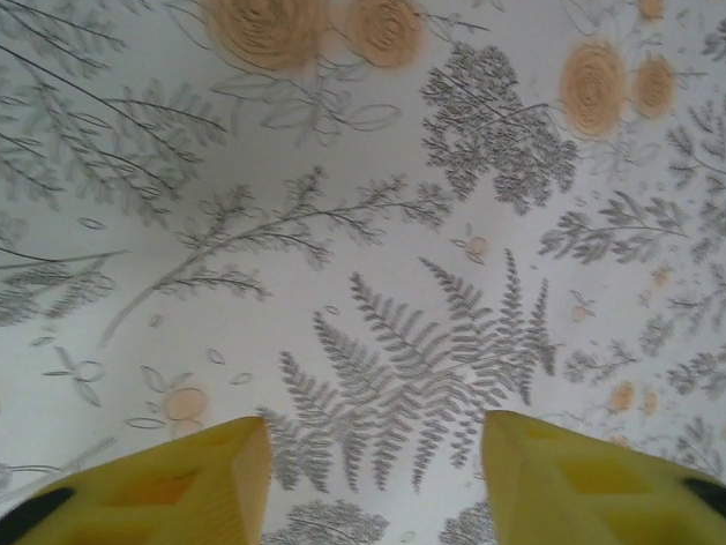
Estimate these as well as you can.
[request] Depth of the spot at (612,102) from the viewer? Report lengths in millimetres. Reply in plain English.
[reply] The spot at (612,102) sits 206 mm from the camera.
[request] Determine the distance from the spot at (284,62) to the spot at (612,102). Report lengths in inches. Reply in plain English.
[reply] Straight-line distance, the spot at (284,62) to the spot at (612,102): 6.1 in.
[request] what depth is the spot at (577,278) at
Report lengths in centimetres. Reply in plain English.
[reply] The distance between the lens and the spot at (577,278) is 21.5 cm.
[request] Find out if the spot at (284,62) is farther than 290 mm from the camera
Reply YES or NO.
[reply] NO
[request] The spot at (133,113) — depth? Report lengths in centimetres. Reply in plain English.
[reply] From the lens, the spot at (133,113) is about 12.9 cm away.
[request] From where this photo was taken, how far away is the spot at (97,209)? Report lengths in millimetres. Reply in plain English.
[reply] The spot at (97,209) appears at a camera distance of 129 mm.
